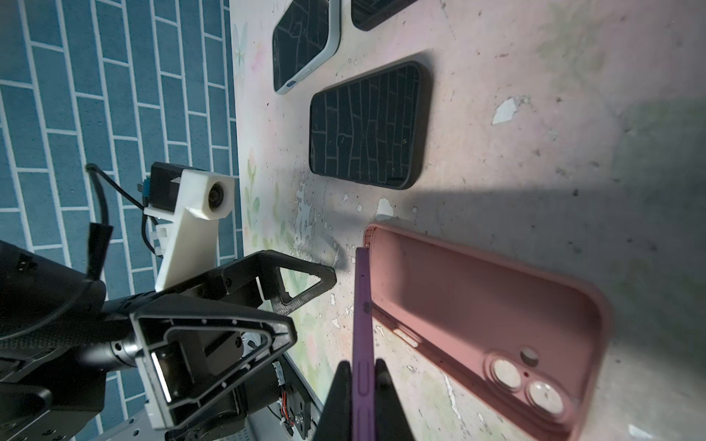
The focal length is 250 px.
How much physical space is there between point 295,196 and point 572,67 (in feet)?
0.935

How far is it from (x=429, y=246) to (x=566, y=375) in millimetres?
88

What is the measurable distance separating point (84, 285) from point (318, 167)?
0.191 m

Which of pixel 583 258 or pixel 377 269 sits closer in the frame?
pixel 583 258

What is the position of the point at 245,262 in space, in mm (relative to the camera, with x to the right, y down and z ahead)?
(-100, 26, 217)

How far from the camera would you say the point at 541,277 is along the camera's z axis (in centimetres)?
11.6

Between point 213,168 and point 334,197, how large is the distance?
466 millimetres

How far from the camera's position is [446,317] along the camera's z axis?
160 mm

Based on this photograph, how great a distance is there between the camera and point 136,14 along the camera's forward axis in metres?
0.465

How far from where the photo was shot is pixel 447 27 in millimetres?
143

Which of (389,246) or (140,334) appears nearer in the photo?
(140,334)

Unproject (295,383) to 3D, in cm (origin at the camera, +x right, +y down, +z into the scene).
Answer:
(-9.4, 21.1, 36.8)

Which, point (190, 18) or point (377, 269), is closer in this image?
point (377, 269)

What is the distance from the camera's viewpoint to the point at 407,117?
15.8 centimetres

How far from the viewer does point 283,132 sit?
0.343m

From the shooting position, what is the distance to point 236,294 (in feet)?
0.677

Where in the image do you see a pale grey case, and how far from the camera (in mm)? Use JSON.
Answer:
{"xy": [305, 46], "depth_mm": 251}

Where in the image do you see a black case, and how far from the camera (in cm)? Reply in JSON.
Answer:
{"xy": [367, 126], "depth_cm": 19.1}

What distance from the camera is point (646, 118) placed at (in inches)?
3.47
